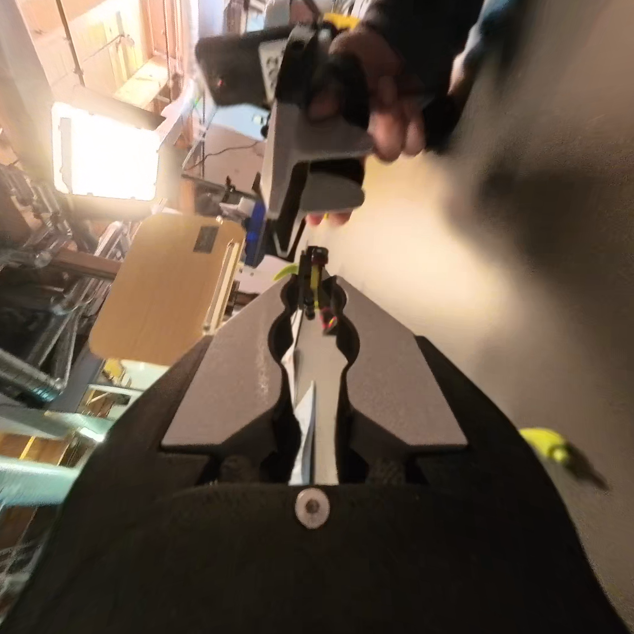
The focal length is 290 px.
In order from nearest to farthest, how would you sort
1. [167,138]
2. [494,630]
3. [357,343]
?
[494,630]
[357,343]
[167,138]

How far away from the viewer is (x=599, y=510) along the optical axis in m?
0.083

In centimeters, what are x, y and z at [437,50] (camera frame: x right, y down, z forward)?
(7.7, -17.1, 18.1)

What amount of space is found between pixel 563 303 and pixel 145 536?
134mm

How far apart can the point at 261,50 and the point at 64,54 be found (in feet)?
14.282

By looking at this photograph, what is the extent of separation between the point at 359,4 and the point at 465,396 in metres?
1.181

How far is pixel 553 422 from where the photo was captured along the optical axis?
0.100 metres

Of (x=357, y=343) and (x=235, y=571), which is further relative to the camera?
(x=357, y=343)

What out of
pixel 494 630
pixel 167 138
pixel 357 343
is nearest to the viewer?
pixel 494 630

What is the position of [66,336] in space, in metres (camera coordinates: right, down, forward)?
(-2.757, 0.197, 3.229)

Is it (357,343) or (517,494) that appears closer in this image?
(517,494)

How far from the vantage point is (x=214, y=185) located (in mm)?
1006

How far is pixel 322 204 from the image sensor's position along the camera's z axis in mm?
205

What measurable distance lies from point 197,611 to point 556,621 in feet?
0.158

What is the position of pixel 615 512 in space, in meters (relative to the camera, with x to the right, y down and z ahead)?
(0.080, 0.052, 0.080)

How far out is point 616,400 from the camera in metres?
0.085

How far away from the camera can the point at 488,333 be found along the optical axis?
0.134m

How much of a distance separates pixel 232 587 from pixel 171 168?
3.756 ft

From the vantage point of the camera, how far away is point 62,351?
124.25 inches

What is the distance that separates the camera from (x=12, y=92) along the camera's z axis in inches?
75.76

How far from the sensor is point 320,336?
1.326 ft

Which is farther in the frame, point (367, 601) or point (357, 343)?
point (357, 343)

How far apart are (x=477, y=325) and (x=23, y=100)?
315.6 cm
